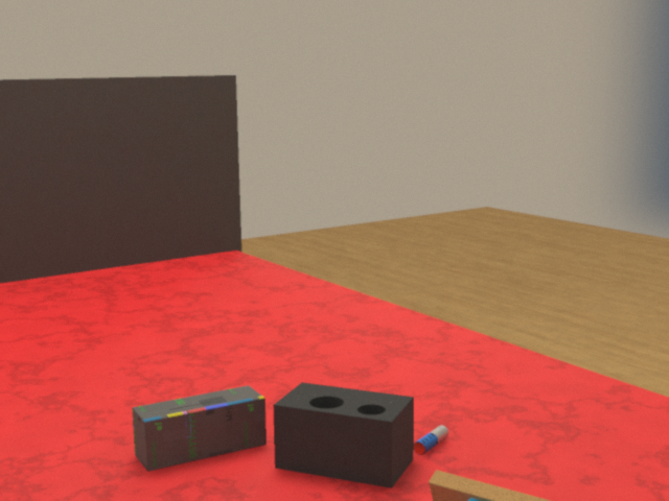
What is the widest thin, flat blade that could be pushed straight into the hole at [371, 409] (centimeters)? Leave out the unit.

2.7

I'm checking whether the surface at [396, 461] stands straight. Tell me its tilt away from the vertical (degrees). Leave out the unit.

0

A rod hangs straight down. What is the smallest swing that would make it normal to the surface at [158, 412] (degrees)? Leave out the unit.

1

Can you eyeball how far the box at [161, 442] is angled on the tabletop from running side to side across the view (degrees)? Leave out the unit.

29

